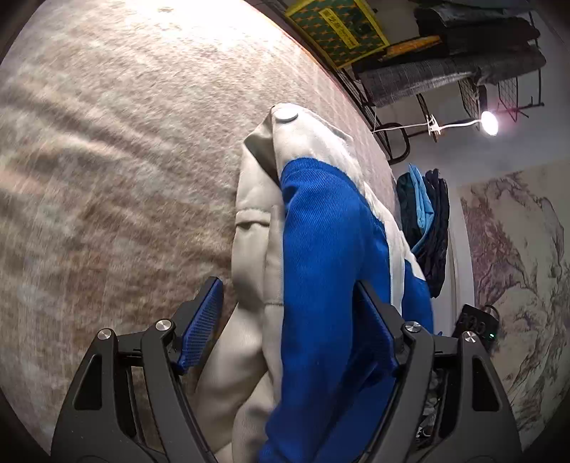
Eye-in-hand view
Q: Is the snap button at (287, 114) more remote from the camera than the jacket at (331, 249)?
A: Yes.
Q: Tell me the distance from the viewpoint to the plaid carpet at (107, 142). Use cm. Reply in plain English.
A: Its depth is about 8.5 cm.
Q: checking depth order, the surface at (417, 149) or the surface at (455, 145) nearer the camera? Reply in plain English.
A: The surface at (455, 145) is nearer.
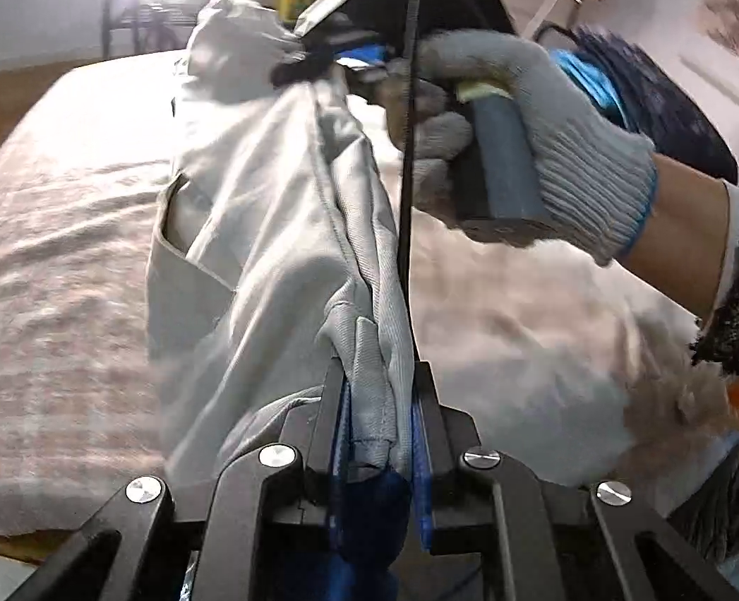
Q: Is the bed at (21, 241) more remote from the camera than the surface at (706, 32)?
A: No.
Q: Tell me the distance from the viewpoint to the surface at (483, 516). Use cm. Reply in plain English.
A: Its depth is about 7.5 cm.
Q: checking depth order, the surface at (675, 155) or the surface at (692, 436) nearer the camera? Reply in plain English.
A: The surface at (692, 436) is nearer.
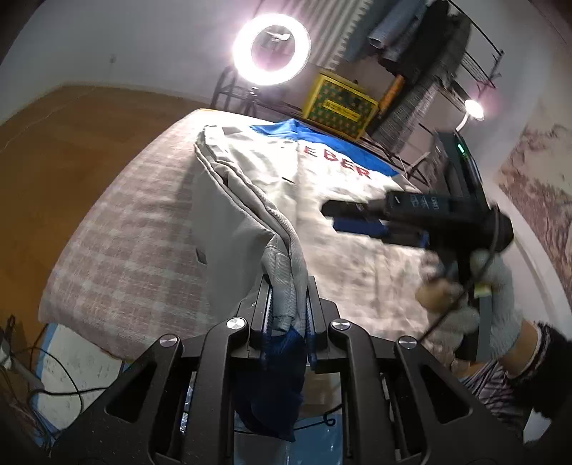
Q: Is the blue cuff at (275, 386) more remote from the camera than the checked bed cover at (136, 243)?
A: No.
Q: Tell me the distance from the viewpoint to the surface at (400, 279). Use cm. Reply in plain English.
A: Its depth is about 33.9 cm.
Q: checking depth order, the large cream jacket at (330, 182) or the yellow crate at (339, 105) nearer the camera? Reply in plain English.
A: The large cream jacket is nearer.
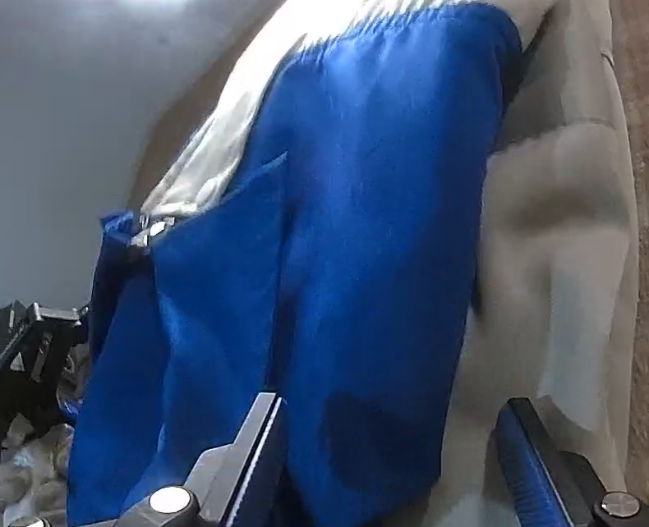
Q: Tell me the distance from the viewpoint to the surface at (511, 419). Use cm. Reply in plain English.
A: Its depth is about 9.7 cm.
